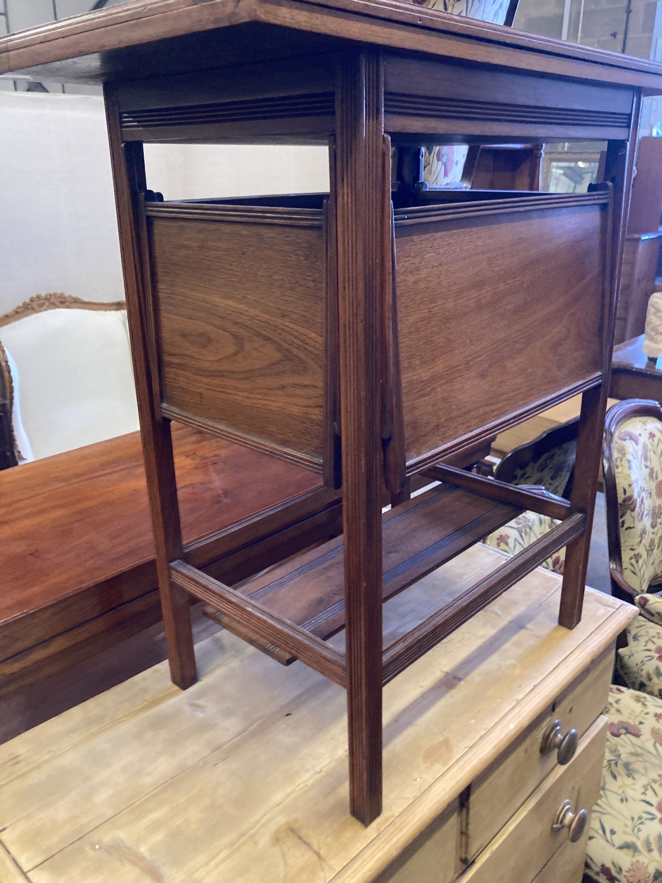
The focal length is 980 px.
Q: camera to the hinged wooden panel at pixel x=496, y=312 distance pls
Tell me briefly.
A: That's 35.4 inches.
Q: What's the length of the vector from the drawer front at pixel x=531, y=759 to the hinged wooden panel at pixel x=496, y=312? Tell me briefly.
A: Approximately 19.2 inches.
